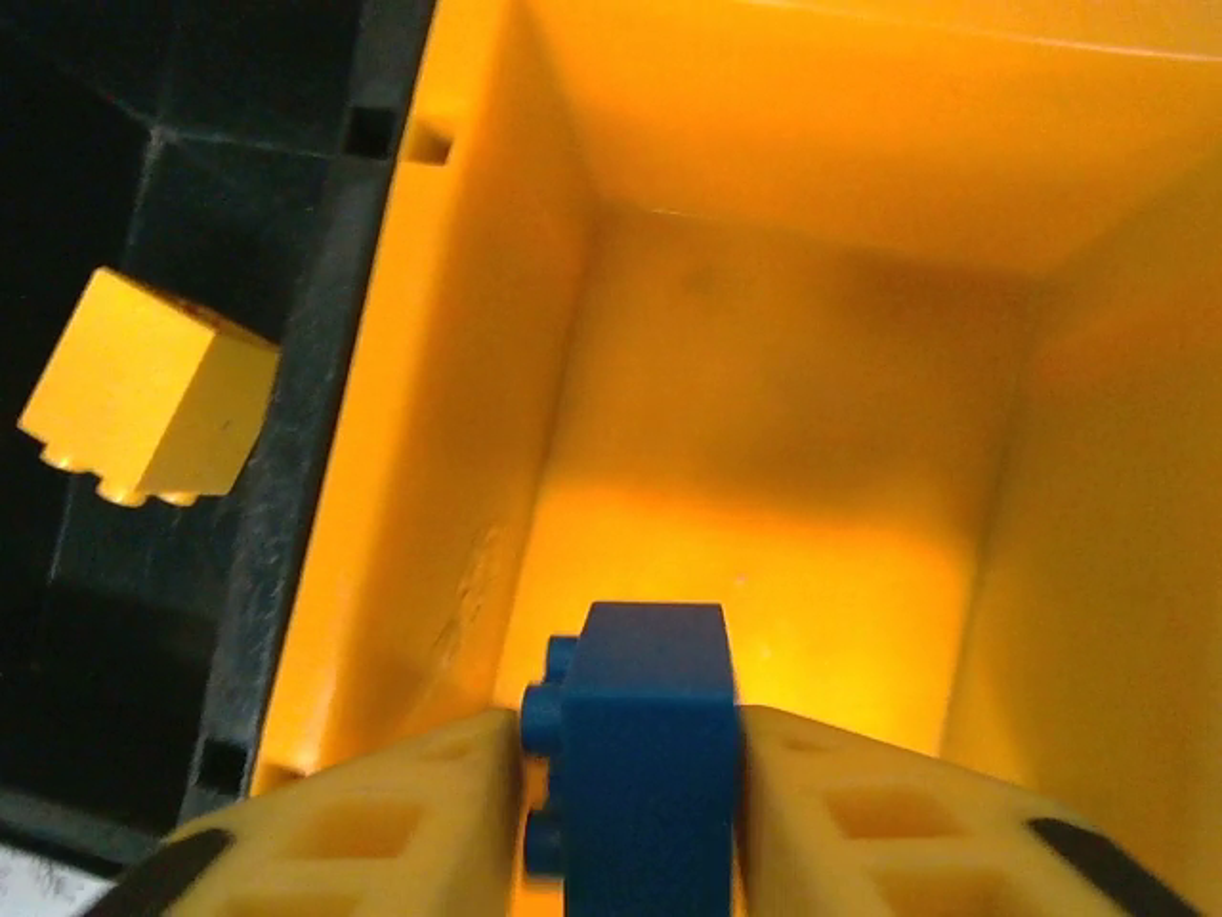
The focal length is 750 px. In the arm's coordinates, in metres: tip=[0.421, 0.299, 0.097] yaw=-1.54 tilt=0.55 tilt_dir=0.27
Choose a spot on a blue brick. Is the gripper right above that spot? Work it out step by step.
Blue brick: at (634, 736)
Going straight down, the gripper lands at: (626, 742)
Gap right in the image: about 0.003 m
Gap up in the image: about 0.005 m
Image right, in the arm's axes = (cos(yaw), sin(yaw)) = (cos(-1.54), sin(-1.54)) = (0.031, -1.000)
Image up, in the arm's axes = (-sin(yaw), cos(yaw)) = (1.000, 0.031)
Move = gap right * image right + gap up * image up = 0.003 * (0.031, -1.000) + 0.005 * (1.000, 0.031) = (0.005, -0.003) m
New position = tip + move = (0.421, 0.299) + (0.005, -0.003) = (0.426, 0.296) m
Distance to move = sqrt(0.005^2 + (-0.003)^2) = 0.006 m
Lined up (within 0.02 m)? 0.006 < 0.02, so yes
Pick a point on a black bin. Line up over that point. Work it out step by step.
Black bin: at (230, 134)
Going straight down, the gripper lands at: (626, 742)
Gap right in the image: about -0.107 m
Gap up in the image: about 0.128 m
Image right, in the arm's axes = (cos(yaw), sin(yaw)) = (cos(-1.54), sin(-1.54)) = (0.031, -1.000)
Image up, in the arm's axes = (-sin(yaw), cos(yaw)) = (1.000, 0.031)
Move = gap right * image right + gap up * image up = -0.107 * (0.031, -1.000) + 0.128 * (1.000, 0.031) = (0.125, 0.111) m
New position = tip + move = (0.421, 0.299) + (0.125, 0.111) = (0.546, 0.410) m
Distance to move = sqrt(0.125^2 + 0.111^2) = 0.167 m
Lined up already (within 0.02 m)? 0.167 >= 0.02, so no
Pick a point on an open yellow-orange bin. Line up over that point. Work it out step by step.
Open yellow-orange bin: at (802, 402)
Going straight down, the gripper lands at: (626, 742)
Gap right in the image: about 0.031 m
Gap up in the image: about 0.054 m
Image right, in the arm's axes = (cos(yaw), sin(yaw)) = (cos(-1.54), sin(-1.54)) = (0.031, -1.000)
Image up, in the arm's axes = (-sin(yaw), cos(yaw)) = (1.000, 0.031)
Move = gap right * image right + gap up * image up = 0.031 * (0.031, -1.000) + 0.054 * (1.000, 0.031) = (0.055, -0.029) m
New position = tip + move = (0.421, 0.299) + (0.055, -0.029) = (0.476, 0.270) m
Distance to move = sqrt(0.055^2 + (-0.029)^2) = 0.062 m
Lined up already (within 0.02 m)? 0.062 >= 0.02, so no
